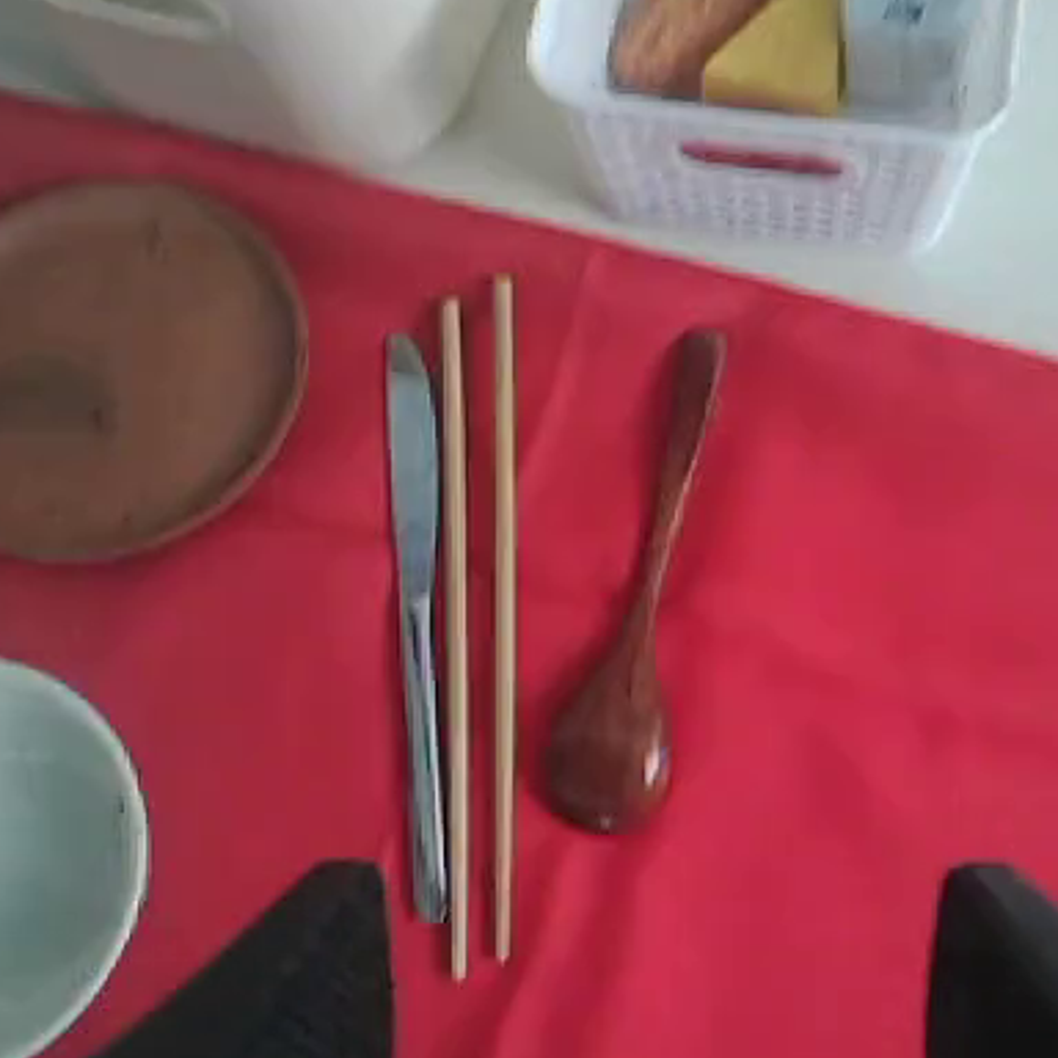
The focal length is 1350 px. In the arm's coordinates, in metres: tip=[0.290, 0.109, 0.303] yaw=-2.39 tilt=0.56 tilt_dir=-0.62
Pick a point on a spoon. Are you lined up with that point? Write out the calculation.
Spoon: pixel (610, 759)
Going straight down, the gripper lands at: (756, 877)
Error right in the image ≈ -0.046 m
Error up in the image ≈ 0.036 m
Image right, in the arm's axes = (cos(yaw), sin(yaw)) = (cos(-2.39), sin(-2.39)) = (-0.731, -0.683)
Image up, in the arm's axes = (-sin(yaw), cos(yaw)) = (0.683, -0.731)
Move = error right × image right + error up × image up = -0.046 × (-0.731, -0.683) + 0.036 × (0.683, -0.731) = (0.058, 0.005) m
Goal = tip + move = (0.290, 0.109) + (0.058, 0.005) = (0.348, 0.114) m
Distance to move = √(0.058² + 0.005²) = 0.058 m
Lined up (within 0.02 m)? 0.058 ≥ 0.02, so no
